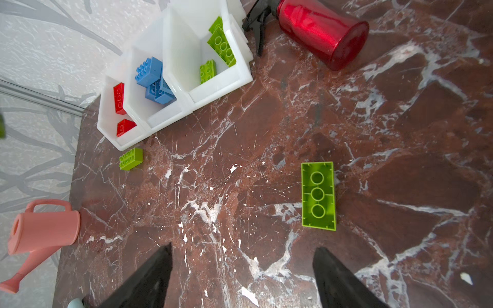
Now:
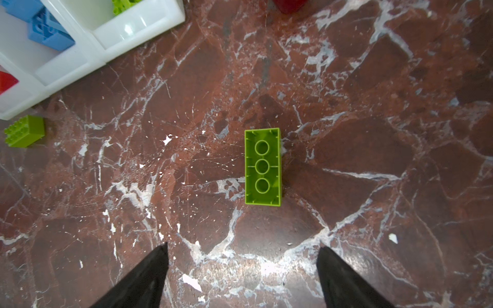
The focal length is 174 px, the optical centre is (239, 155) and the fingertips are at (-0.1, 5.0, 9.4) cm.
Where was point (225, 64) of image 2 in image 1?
[283, 109]
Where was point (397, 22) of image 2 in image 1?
[446, 70]
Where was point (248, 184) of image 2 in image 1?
[304, 209]
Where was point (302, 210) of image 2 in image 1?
[357, 238]
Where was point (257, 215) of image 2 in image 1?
[312, 239]
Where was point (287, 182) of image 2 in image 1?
[341, 210]
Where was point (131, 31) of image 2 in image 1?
[214, 90]
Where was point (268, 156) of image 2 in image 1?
[323, 185]
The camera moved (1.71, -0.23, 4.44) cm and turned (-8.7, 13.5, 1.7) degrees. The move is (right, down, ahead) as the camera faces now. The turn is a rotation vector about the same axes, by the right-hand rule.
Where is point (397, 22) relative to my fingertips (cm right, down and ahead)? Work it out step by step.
Match in image 1: (446, 70)
Lens distortion: small
With the camera's turn undone = (446, 70) rotated by (8.7, -13.5, -1.7) degrees = (376, 52)
Shift in y = 52 − 22 = 30 px
Pixels from centre = 52 − 155 = -103 px
Depth = (focal length × move down − pixels from centre × move ahead) ÷ shift = (174 × (-0.23) − (-103) × 4.44) ÷ 30 = (-40.02 − (-457.32)) ÷ 30 = 417.3 ÷ 30 = 13.9 cm
Right of the camera ≈ 12.6 cm
Down from the camera ≈ -9.9 cm
From the fingertips = (right, down, depth) − fingertips = (12.6, -9.9, 13.9) − (-0.1, 5.0, 9.4) = (12.7, -14.9, 4.5) cm
Between the fingers? no
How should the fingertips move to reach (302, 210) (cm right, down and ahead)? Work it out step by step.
Match in image 1: (357, 238)
Lens distortion: small, but non-square pixels can throw off triangulation
Depth by eye ≈ 16.4 cm
Right of the camera ≈ 5.9 cm
Down from the camera ≈ 4.9 cm
From the fingertips = (right, down, depth) − fingertips = (5.9, 4.9, 16.4) − (-0.1, 5.0, 9.4) = (6.0, -0.1, 7.0) cm
Between the fingers? no
